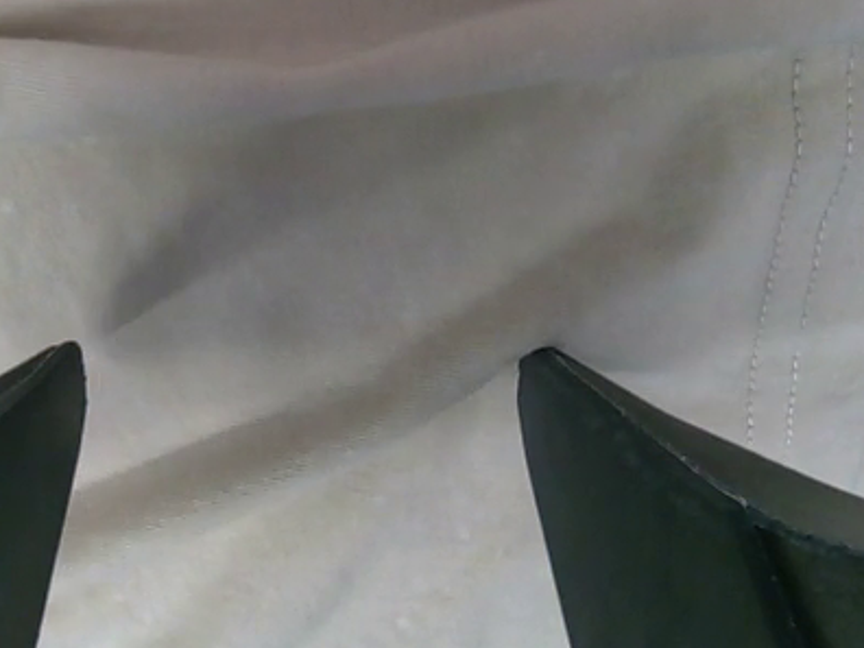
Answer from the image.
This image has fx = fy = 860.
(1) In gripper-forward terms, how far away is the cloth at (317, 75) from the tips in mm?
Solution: 24 millimetres
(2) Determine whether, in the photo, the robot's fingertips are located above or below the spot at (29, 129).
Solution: below
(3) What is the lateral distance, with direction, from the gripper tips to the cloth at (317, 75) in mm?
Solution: right by 3 millimetres
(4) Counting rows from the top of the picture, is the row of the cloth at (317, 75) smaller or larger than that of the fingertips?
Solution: smaller
